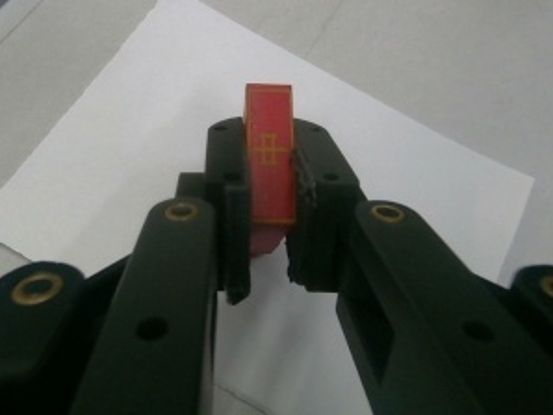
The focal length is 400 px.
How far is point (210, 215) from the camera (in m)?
0.078
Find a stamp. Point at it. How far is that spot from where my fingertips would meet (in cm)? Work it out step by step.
Where the fingertips would meet: pixel (253, 175), depth: about 10.8 cm
Stamp: pixel (271, 160), depth: about 10.1 cm
Forward = object depth - fingertip depth = 10.1 - 10.8 = -0.7 cm
Right of the fingertips: about 0.4 cm
Down from the fingertips: about -0.4 cm
Straight-line distance = sqrt(forward^2 + right^2 + down^2) = sqrt((-0.7)^2 + 0.4^2 + (-0.4)^2) = 0.9 cm
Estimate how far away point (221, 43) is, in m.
0.145
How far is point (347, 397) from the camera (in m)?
0.113
